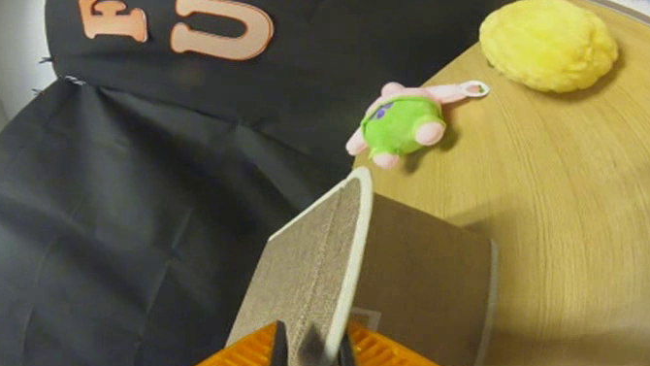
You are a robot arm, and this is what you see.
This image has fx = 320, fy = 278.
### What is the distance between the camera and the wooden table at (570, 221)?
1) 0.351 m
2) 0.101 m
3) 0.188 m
3)

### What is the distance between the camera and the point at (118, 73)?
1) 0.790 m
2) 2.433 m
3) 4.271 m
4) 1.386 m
1)

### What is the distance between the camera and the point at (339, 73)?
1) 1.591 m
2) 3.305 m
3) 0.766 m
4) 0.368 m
3)

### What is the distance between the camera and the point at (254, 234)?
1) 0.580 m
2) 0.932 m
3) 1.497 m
2)

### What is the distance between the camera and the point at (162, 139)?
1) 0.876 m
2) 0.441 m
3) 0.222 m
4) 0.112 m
1)

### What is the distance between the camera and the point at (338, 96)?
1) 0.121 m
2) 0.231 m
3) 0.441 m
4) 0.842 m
4)

